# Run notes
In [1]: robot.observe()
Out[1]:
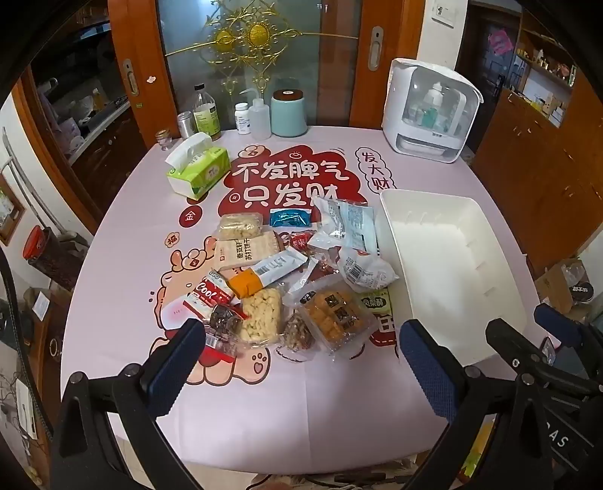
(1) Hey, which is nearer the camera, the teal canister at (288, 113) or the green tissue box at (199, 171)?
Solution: green tissue box
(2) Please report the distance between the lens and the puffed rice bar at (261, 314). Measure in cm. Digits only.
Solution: 32.1
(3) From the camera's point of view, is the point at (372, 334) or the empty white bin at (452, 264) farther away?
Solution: empty white bin at (452, 264)
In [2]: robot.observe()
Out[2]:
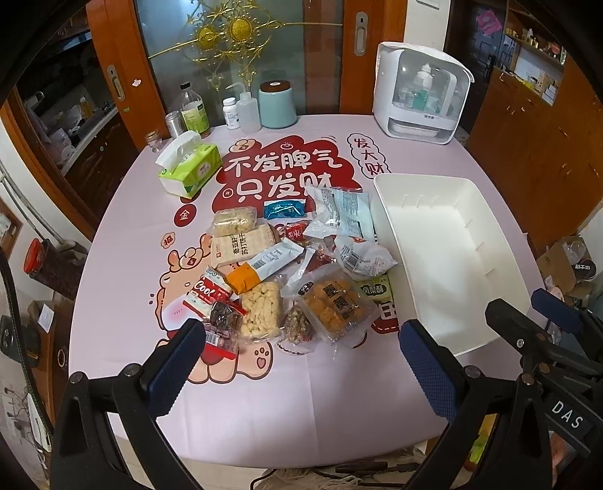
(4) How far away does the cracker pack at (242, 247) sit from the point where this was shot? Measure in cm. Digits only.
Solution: 39.3
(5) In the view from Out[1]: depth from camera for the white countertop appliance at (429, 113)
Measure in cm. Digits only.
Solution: 49.2
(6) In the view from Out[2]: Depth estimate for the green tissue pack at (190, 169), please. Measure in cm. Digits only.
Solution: 43.9
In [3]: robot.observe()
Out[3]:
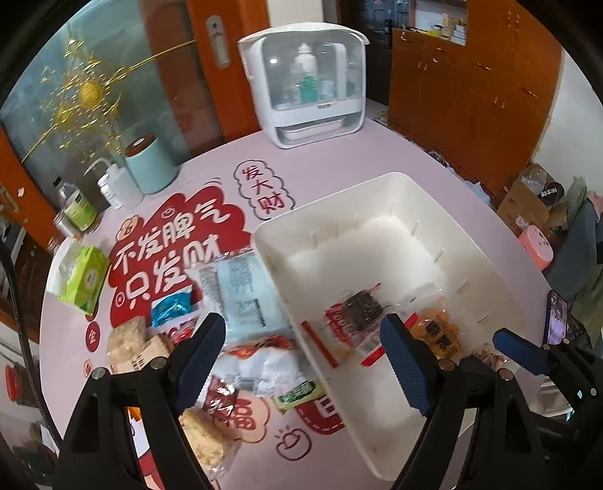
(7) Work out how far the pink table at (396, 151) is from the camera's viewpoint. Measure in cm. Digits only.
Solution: 48.8
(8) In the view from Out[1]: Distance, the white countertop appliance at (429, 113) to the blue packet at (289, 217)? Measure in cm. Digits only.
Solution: 52.0
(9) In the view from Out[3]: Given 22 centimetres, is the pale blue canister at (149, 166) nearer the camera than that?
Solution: nope
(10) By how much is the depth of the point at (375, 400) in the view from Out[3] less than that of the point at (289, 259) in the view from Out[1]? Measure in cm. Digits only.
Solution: 13.3
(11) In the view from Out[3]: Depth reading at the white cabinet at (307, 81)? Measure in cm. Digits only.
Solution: 41.1
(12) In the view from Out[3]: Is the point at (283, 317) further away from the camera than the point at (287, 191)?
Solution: nope
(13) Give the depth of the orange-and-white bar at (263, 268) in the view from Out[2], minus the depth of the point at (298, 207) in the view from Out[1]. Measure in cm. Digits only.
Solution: -13.7
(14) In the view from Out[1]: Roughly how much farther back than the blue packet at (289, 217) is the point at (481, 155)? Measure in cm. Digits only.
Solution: 115.2
